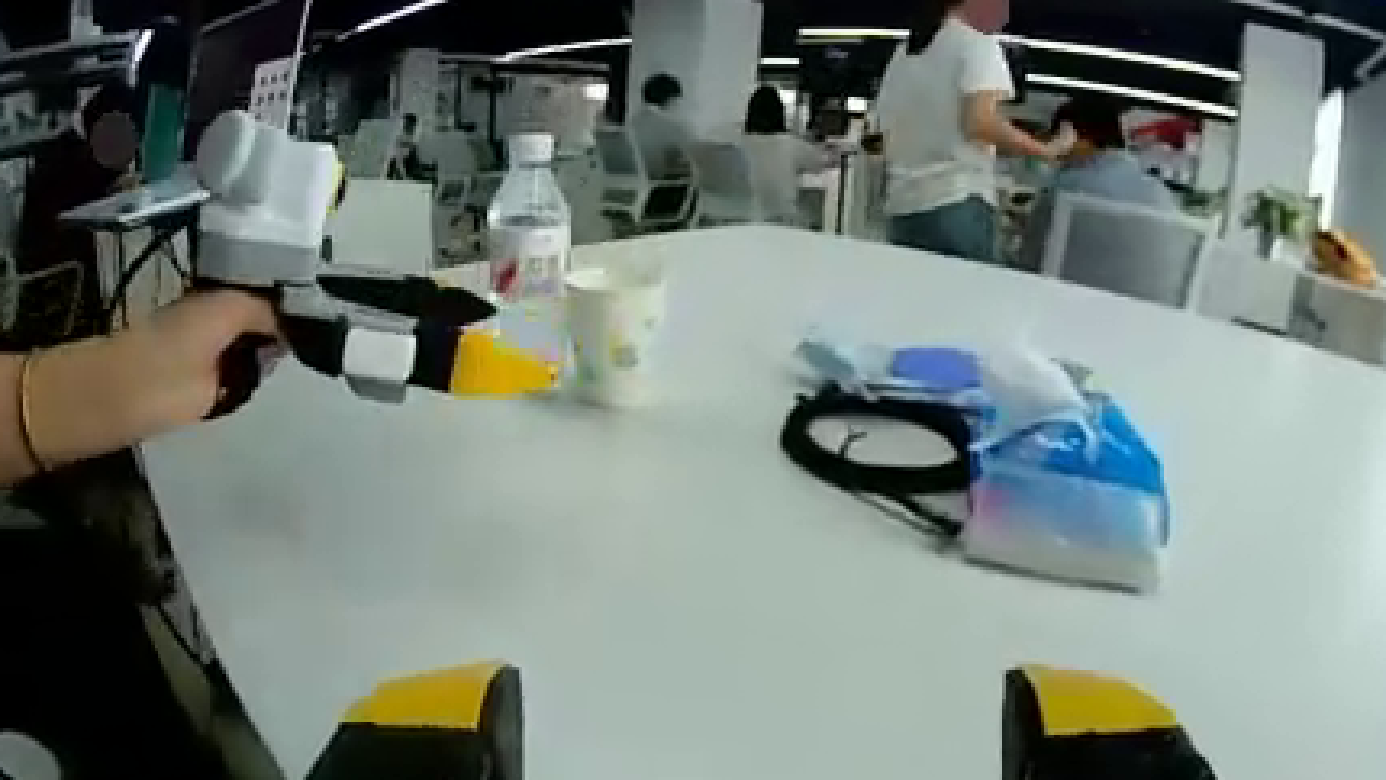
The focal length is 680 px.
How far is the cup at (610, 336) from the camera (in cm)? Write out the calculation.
Actual size ≈ 5.7 cm
Endpoints: (572, 336), (655, 336)
Size in pixels = 655 − 572 = 83 px
Depth = focal length × actual size / size in pixels = 680 × 5.7 / 83 = 46.7 cm
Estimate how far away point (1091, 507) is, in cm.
28.8
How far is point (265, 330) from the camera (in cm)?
26.8
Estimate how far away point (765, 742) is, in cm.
20.8
